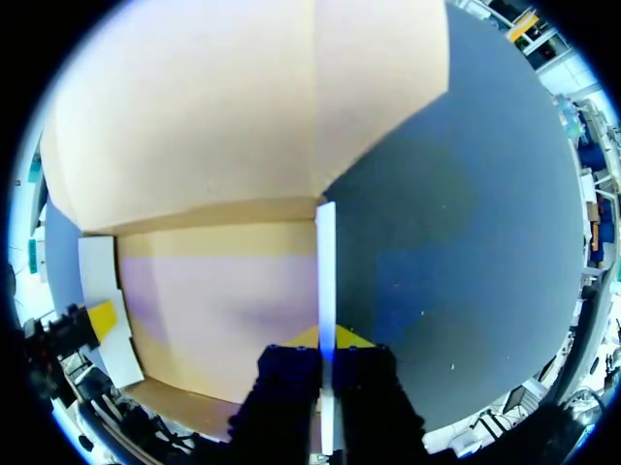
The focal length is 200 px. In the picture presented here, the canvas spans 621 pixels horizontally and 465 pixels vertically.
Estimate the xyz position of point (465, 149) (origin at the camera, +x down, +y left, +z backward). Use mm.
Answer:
(-72, -101, -108)

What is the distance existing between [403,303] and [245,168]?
12.2 centimetres

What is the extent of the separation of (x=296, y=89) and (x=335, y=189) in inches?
3.04

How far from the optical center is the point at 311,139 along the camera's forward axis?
105mm

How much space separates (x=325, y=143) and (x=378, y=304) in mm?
98

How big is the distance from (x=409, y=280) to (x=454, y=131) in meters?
0.113

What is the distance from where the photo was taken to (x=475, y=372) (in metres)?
0.119

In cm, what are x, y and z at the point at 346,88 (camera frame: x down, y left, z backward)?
(-10.7, -1.5, -10.4)

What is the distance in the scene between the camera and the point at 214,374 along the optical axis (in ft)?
0.372

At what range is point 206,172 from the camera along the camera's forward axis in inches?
4.15

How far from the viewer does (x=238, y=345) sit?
0.112 metres

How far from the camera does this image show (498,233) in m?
0.112

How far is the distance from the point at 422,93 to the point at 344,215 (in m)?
0.116

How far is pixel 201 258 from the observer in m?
0.109

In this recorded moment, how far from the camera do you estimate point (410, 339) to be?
113mm

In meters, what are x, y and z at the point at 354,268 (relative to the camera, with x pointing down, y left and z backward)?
(0.011, -0.016, -0.110)

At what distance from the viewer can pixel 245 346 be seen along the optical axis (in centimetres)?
11.2

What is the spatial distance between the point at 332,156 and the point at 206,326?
5.23 inches
